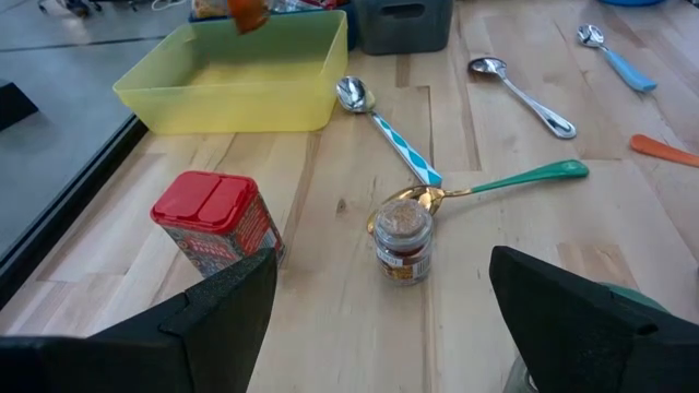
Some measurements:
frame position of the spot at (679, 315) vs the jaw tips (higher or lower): Lower.
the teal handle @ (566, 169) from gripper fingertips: 26 cm.
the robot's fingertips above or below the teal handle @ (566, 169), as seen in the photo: Below.
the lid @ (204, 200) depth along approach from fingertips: 12 cm.
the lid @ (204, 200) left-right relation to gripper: Left.
